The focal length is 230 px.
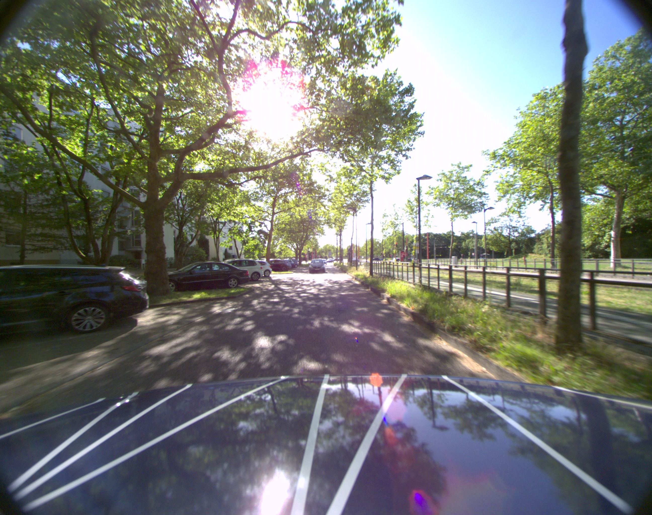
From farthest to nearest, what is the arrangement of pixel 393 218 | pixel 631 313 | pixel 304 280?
pixel 393 218 > pixel 304 280 > pixel 631 313

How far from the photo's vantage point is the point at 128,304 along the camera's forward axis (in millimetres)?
5293

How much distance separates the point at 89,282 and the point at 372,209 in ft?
44.7

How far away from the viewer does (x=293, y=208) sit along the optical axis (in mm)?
25316

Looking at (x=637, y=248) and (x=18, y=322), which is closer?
(x=18, y=322)

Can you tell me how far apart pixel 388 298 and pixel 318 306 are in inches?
99.4

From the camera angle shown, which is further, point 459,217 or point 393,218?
point 393,218

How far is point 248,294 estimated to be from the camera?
10.6m

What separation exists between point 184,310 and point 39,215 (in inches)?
797

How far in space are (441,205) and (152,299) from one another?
97.1ft

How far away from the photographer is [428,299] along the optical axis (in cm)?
712

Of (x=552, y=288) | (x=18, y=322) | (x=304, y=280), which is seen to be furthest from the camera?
(x=304, y=280)

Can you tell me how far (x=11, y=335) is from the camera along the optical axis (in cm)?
420

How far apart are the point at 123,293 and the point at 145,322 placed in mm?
1408

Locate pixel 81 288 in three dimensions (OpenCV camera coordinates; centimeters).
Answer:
(-529, 60, 494)

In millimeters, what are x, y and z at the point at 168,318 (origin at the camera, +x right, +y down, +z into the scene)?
(-4573, 1689, 6575)

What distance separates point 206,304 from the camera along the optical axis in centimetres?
870

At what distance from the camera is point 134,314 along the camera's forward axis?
539 cm

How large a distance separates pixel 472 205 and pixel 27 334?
91.8 feet

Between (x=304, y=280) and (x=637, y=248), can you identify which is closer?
(x=304, y=280)

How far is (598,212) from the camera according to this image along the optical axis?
1059 inches

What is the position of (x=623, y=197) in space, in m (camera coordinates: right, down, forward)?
(28.54, -6.02, 22.06)

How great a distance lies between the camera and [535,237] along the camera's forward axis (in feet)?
150
